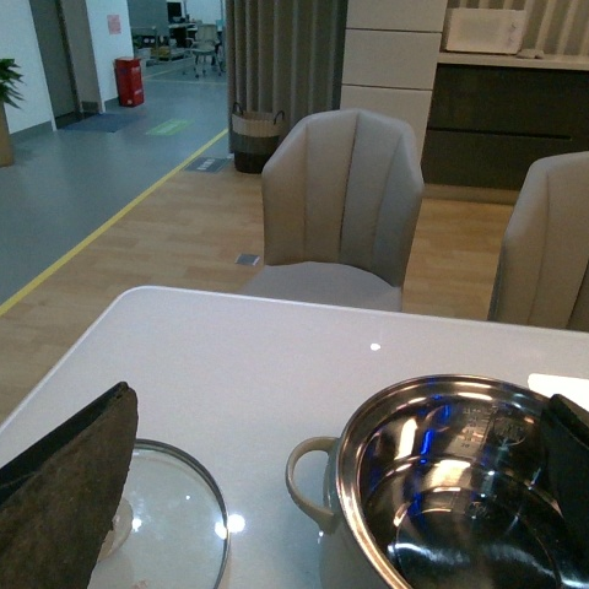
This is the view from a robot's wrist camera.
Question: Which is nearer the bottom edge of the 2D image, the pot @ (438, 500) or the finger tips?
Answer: The pot @ (438, 500) is closer to the bottom edge than the finger tips.

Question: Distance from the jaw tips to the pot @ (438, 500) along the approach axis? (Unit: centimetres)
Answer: 21.1 cm more.

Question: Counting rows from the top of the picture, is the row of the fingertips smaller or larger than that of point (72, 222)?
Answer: The row number is larger for the fingertips.

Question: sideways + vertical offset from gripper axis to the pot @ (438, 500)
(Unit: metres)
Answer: To line the gripper up with the pot @ (438, 500) in its own frame, it should move 0.123 m to the right and 0.302 m down.

